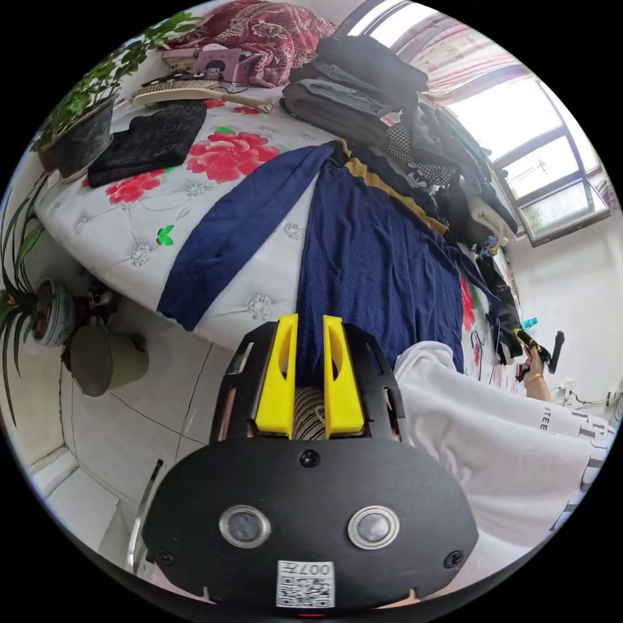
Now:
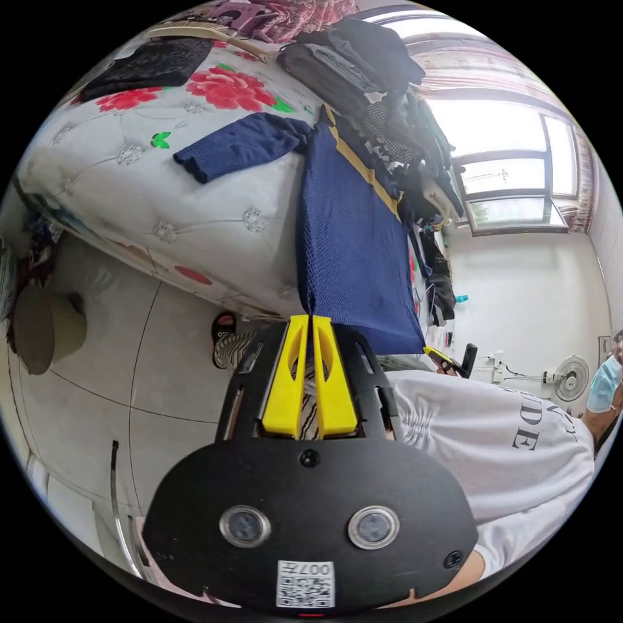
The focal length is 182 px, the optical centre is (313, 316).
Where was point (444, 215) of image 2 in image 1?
[499, 235]
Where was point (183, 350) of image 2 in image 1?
hidden
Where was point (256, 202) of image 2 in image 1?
[264, 285]
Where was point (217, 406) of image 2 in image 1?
hidden
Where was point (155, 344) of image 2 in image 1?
[212, 383]
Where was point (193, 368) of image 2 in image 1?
hidden
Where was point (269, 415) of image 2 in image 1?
moved
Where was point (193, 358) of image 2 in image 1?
hidden
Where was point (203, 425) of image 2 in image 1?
hidden
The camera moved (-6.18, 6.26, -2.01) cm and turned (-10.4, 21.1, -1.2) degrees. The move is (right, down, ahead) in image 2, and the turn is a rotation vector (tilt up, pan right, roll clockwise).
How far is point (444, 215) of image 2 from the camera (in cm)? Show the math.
Same point in image 1: (499, 235)
Lens distortion: too large to triangulate
Estimated depth ≈ 63.0 cm
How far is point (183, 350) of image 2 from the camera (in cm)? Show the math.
Same point in image 1: hidden, so can't triangulate
Estimated depth ≈ 67.5 cm
